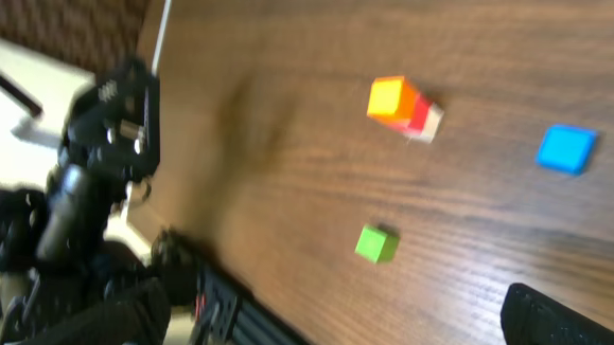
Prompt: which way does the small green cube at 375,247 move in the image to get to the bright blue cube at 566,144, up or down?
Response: up

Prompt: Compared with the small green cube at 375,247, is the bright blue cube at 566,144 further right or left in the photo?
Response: right

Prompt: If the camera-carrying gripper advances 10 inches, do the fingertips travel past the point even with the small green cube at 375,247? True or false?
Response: true

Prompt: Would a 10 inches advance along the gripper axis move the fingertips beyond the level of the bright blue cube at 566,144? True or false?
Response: true

